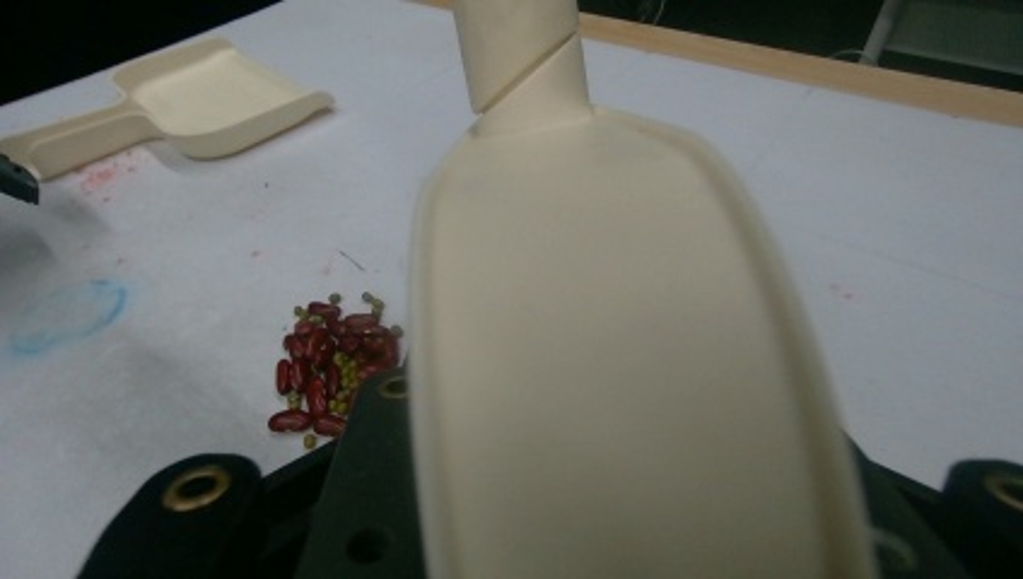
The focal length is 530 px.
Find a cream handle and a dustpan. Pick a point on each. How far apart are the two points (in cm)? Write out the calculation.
Cream handle: at (51, 150), depth ≈ 32.3 cm
Dustpan: at (208, 102), depth ≈ 38.7 cm
Offset in the image plane ≈ 8.1 cm
Depth offset = 38.7 - 32.3 = 6.4 cm
Straight-line distance = √(offset in the image plane² + depth offset²) = √(8.1² + 6.4²) = 10.3 cm
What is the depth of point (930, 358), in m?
0.195
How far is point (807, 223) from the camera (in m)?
0.252
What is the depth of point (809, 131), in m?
0.307
